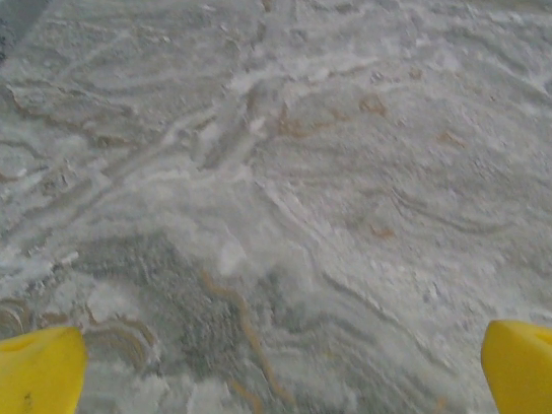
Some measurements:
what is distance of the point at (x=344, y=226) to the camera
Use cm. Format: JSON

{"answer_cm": 17.5}

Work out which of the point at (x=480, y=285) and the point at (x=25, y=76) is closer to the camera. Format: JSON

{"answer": "point at (x=480, y=285)"}

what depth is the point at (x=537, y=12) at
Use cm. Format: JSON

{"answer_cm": 23.6}

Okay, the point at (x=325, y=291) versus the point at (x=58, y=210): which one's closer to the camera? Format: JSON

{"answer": "point at (x=325, y=291)"}

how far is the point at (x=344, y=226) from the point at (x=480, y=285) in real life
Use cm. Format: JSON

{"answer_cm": 5.8}

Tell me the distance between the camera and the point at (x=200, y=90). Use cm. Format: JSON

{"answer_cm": 22.6}

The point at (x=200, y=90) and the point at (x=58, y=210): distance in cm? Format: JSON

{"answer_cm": 9.9}

